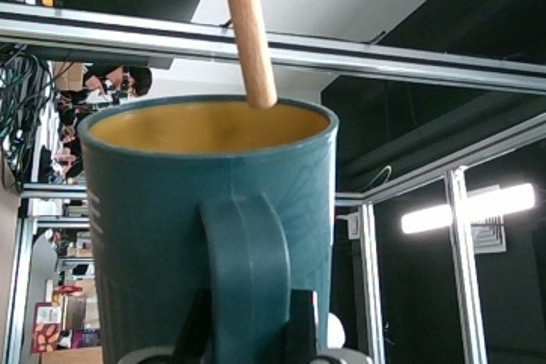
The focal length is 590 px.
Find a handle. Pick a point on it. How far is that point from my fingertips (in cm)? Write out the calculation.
Where the fingertips would meet: at (253, 323), depth ~ 16.4 cm
Handle: at (244, 230), depth ~ 13.0 cm
Forward = object depth - fingertip depth = 13.0 - 16.4 = -3.4 cm
Right of the fingertips ~ 0.0 cm
Down from the fingertips ~ -3.4 cm
Total distance = sqrt(forward**2 + right**2 + down**2) = sqrt((-3.4)**2 + 0.0**2 + (-3.4)**2) = 4.8 cm
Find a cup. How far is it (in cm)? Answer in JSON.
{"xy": [211, 187], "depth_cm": 13.8}
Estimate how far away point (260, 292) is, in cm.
12.6
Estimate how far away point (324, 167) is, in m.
0.15
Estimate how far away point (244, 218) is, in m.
0.13
